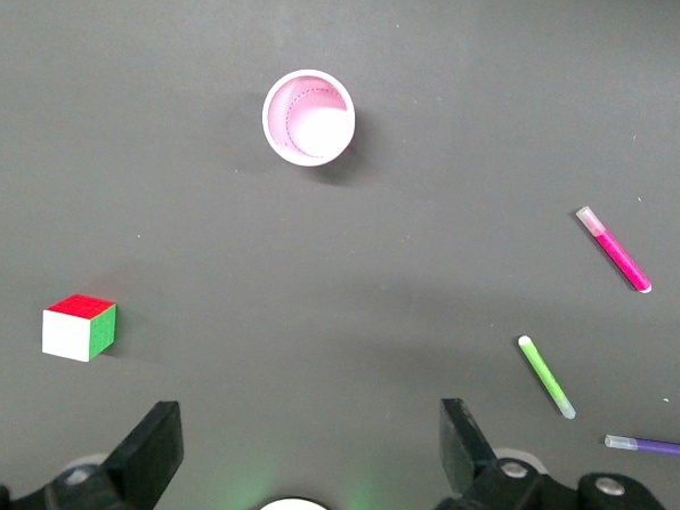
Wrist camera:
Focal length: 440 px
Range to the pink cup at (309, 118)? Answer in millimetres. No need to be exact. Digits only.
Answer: 520
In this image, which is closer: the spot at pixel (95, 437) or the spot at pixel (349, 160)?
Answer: spot at pixel (349, 160)
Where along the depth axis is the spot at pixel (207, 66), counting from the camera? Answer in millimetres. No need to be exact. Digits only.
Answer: 520
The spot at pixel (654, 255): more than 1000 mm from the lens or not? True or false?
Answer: False.
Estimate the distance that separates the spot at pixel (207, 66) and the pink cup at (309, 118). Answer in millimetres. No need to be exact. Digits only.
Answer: 135
